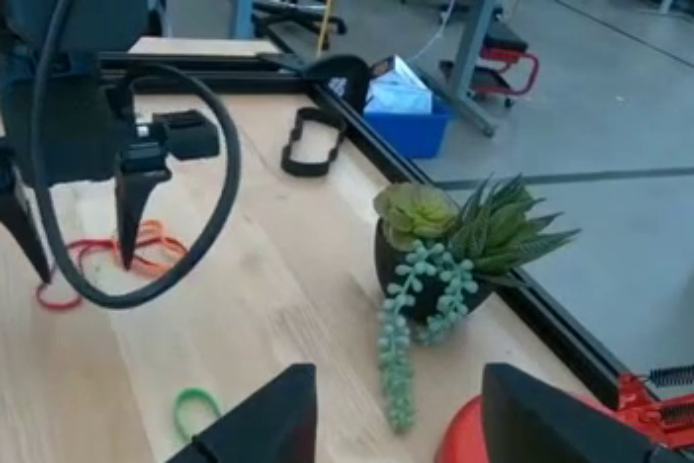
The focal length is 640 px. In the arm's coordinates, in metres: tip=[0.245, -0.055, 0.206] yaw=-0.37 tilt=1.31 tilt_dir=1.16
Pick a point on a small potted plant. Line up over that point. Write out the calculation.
Small potted plant: at (453, 248)
Where the gripper would land: below the image
Offset right in the image: about 0.092 m
Offset up in the image: about 0.283 m
Image right, in the arm's axes = (cos(yaw), sin(yaw)) = (cos(-0.37), sin(-0.37)) = (0.932, -0.362)
Image up, in the arm's axes = (-sin(yaw), cos(yaw)) = (0.362, 0.932)
Move = offset right * image right + offset up * image up = 0.092 * (0.932, -0.362) + 0.283 * (0.362, 0.932) = (0.188, 0.230) m
Target = tip + move = (0.245, -0.055) + (0.188, 0.230) = (0.433, 0.175) m
Length of the move = sqrt(0.188^2 + 0.230^2) = 0.297 m
Lined up before moving (within 0.02 m)? 0.297 >= 0.02, so no
